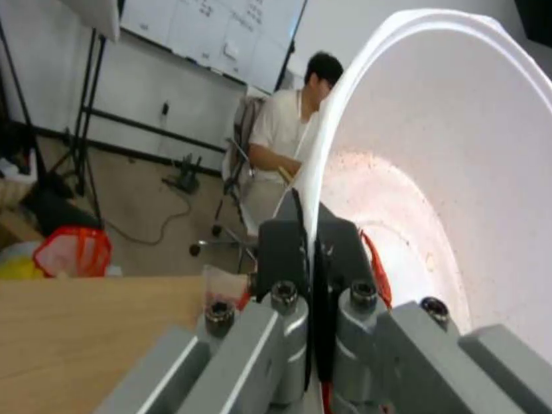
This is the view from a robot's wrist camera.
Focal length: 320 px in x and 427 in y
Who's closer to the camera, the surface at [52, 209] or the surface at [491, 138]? surface at [491, 138]
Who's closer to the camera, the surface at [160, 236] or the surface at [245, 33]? surface at [160, 236]
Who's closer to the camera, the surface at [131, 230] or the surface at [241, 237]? surface at [131, 230]
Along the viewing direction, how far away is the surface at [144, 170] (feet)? 9.4
